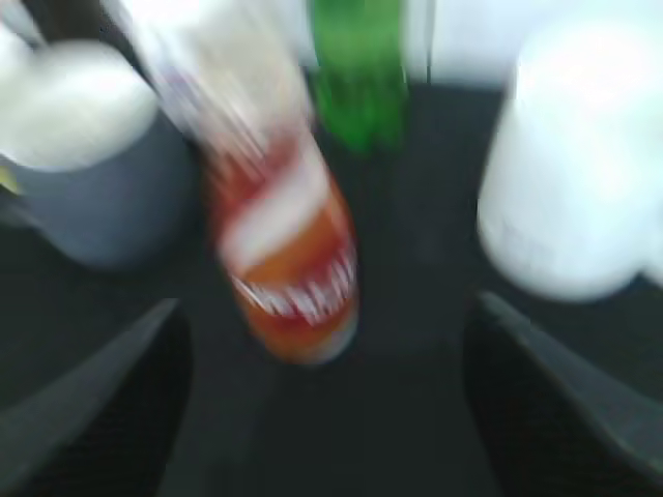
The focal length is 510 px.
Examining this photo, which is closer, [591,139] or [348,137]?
[591,139]

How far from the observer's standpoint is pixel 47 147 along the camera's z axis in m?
0.239

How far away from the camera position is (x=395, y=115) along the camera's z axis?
1.182 feet

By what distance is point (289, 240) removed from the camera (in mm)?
188

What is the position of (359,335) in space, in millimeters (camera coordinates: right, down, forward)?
(15, 60, 285)

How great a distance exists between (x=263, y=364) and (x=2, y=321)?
6.94 inches

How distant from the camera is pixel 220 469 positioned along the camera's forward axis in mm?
249

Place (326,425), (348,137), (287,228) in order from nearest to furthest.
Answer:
(287,228)
(326,425)
(348,137)

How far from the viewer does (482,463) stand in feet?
0.794

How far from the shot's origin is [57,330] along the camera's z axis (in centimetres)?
31.2

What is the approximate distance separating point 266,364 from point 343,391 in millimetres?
44

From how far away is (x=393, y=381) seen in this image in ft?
0.871

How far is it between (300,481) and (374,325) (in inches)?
3.46

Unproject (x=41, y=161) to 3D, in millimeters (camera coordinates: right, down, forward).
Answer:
(-134, -32, 236)

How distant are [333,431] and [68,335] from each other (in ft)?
0.566

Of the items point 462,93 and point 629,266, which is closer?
point 629,266

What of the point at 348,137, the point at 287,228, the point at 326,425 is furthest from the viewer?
the point at 348,137

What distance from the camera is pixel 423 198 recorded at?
1.091ft

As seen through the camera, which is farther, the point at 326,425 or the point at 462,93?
the point at 462,93

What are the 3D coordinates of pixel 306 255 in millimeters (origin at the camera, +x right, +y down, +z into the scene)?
(-11, 10, 195)

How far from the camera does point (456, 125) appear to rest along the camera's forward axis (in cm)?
36.9

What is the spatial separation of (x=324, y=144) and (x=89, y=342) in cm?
20.3

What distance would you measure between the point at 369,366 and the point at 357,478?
55 mm
